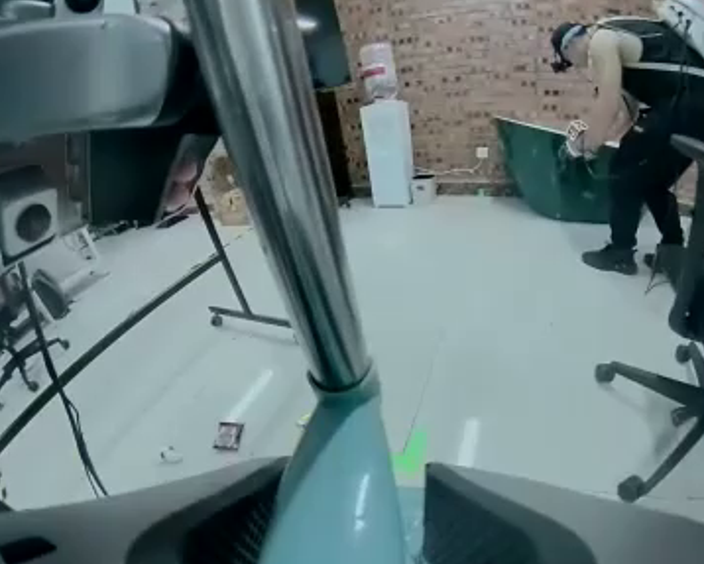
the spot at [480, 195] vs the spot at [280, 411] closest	The spot at [280, 411].
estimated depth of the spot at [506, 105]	2.0 meters.
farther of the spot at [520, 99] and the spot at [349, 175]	The spot at [349, 175].
